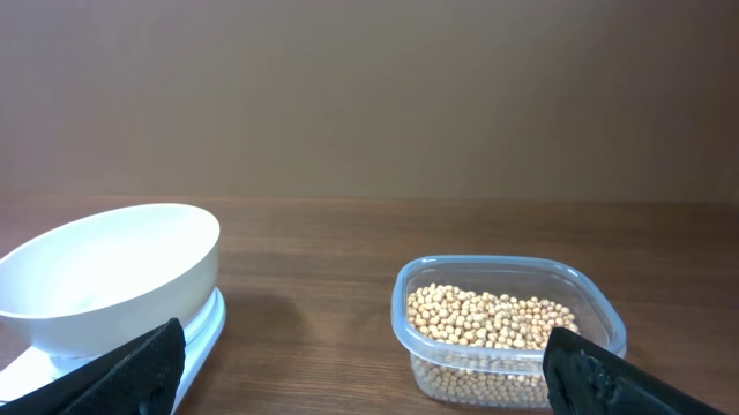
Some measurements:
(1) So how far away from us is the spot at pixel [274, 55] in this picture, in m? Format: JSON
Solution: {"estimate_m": 0.555}
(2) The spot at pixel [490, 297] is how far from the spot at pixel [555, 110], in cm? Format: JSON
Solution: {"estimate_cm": 36.4}
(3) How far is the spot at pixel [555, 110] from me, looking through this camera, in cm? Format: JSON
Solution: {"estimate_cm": 55.4}
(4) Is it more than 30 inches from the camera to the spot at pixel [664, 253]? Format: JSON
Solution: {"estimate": false}
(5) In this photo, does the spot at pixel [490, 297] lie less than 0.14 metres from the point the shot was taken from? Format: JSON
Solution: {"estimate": false}
